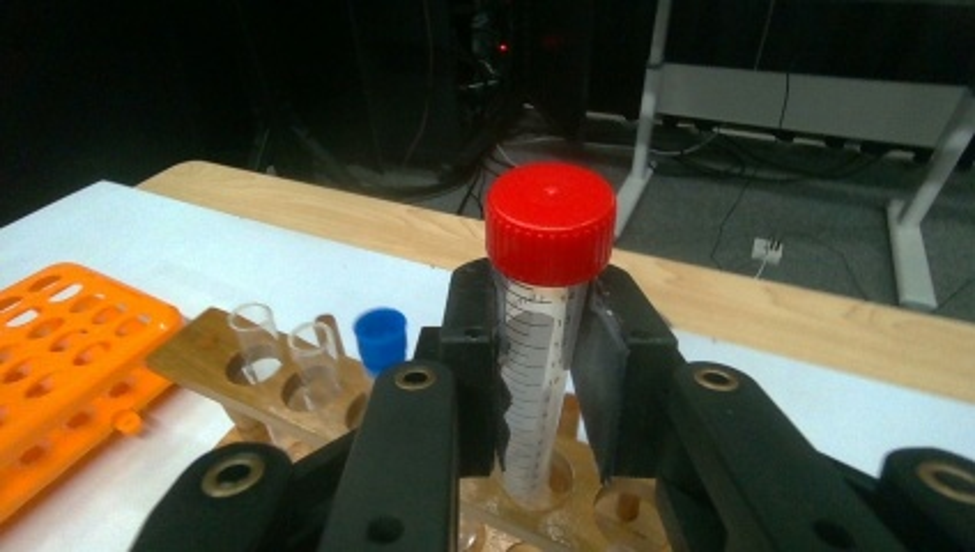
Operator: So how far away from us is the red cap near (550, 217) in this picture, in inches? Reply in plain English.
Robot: From the lens, the red cap near (550, 217) is about 3.0in away.
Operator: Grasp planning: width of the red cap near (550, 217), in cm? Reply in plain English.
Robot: The width across the red cap near (550, 217) works out to 2.0cm.
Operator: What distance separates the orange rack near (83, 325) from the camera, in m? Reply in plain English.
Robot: The camera is separated from the orange rack near (83, 325) by 0.276m.
